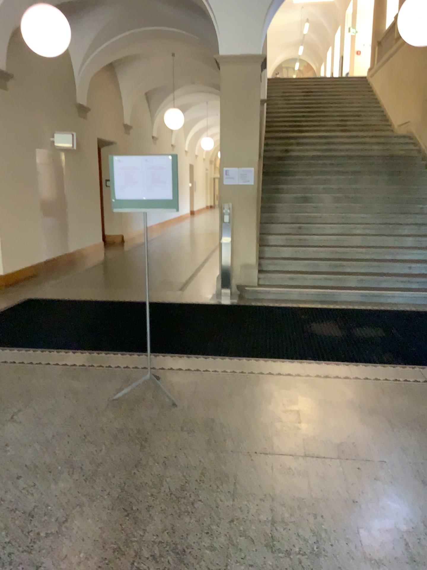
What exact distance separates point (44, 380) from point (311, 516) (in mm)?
2445

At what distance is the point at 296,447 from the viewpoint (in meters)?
2.92

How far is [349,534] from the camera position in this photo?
221 cm

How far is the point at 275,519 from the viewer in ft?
7.58

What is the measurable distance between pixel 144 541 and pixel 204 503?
1.21 feet

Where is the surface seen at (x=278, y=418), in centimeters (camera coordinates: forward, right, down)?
(328, 45, 96)

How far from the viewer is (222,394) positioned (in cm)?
366

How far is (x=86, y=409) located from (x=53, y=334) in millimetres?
1673

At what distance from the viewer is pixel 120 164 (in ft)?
11.0

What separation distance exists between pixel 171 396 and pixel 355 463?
56.7 inches

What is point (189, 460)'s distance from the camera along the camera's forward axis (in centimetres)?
277

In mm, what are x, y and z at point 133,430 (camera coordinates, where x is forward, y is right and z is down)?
(3117, -518, 987)

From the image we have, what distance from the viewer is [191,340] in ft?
15.5

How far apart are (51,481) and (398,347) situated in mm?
3366

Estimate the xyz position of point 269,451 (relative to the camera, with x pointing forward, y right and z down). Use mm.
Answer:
(2871, 341, 1044)

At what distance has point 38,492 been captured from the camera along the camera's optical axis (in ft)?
8.14

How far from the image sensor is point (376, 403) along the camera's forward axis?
3.49 metres
